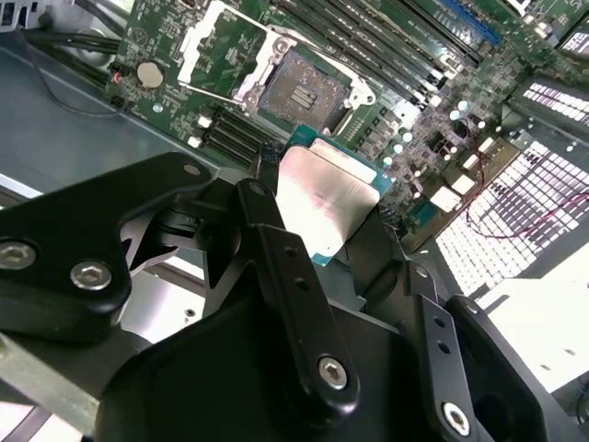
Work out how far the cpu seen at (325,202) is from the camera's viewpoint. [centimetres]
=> Approximately 14.8cm.
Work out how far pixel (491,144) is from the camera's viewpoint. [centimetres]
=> Approximately 30.5cm.
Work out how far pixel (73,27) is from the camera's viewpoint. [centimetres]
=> Approximately 29.3cm.
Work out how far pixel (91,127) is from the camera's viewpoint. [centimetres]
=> Approximately 26.9cm.
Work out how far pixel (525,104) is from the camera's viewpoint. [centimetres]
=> Approximately 27.8cm.
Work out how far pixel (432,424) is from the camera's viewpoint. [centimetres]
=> Approximately 6.3cm.
